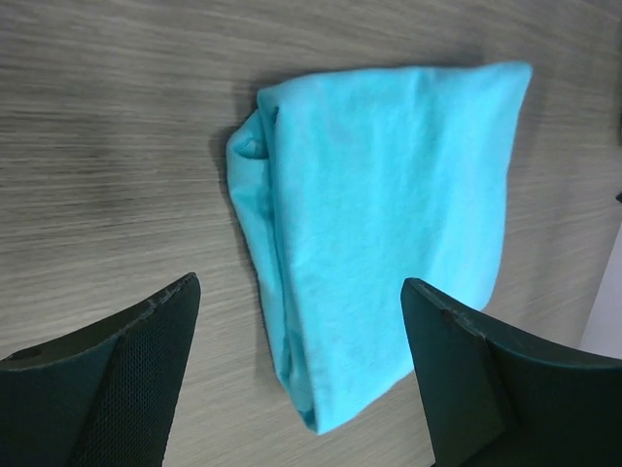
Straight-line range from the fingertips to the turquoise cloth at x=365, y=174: 10 centimeters.
